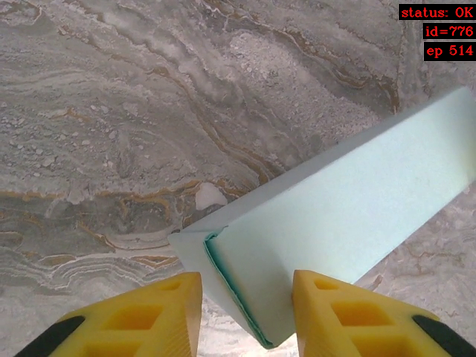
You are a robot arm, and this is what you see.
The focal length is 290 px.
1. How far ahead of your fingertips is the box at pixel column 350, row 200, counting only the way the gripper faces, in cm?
2.8 centimetres.
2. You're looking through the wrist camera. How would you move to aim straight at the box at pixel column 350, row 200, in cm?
Right by 4.0 centimetres, up by 1.6 centimetres.
